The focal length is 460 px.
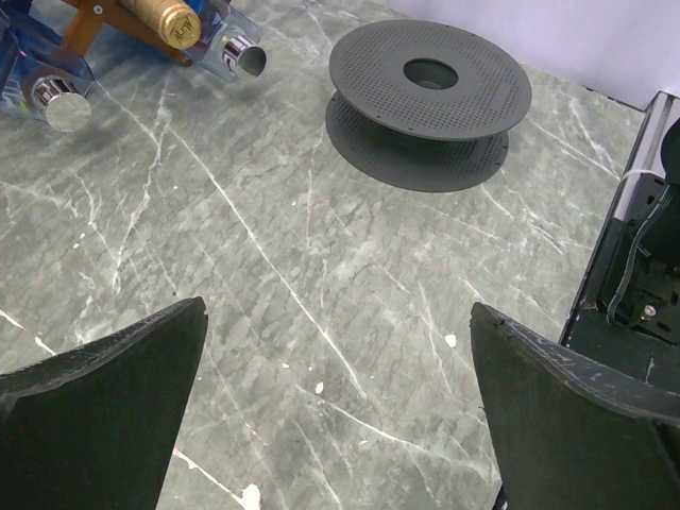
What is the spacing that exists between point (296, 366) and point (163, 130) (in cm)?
28.3

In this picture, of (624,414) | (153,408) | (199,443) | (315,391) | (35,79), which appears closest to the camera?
(624,414)

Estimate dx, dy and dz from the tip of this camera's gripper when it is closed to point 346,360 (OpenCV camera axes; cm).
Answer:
(0.6, 5.8, 18.2)

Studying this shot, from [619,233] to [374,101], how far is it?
0.858 feet

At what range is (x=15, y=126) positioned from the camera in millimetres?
447

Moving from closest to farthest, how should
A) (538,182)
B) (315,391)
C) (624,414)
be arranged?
(624,414) < (315,391) < (538,182)

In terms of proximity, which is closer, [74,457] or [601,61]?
[74,457]

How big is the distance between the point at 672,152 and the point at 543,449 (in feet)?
1.109

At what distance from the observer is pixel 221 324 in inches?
13.44

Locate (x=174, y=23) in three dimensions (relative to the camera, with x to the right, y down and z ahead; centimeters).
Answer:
(-11.0, -15.4, 30.9)

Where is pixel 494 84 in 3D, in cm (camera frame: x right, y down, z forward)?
(15.1, -16.6, 44.0)

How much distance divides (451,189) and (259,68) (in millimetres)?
214

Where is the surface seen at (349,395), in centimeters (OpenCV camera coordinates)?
(0.7, 9.7, 31.6)

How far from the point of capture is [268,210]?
409mm

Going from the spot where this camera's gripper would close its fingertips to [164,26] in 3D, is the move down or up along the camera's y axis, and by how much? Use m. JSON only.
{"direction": "up", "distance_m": 0.171}

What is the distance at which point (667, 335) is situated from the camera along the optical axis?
0.354 metres

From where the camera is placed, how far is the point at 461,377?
0.330 m

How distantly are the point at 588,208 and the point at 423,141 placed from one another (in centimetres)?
17.7

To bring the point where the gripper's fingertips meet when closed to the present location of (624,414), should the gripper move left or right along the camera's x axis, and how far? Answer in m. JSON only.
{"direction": "right", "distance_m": 0.041}

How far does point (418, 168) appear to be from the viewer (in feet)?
1.482

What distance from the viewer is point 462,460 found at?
0.297 metres

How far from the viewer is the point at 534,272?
1.285 ft

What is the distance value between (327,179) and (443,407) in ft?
0.762

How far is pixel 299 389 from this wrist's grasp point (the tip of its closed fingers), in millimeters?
185

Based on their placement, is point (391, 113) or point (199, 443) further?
point (391, 113)

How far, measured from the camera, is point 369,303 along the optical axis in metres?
0.362

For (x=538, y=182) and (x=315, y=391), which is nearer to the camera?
(x=315, y=391)
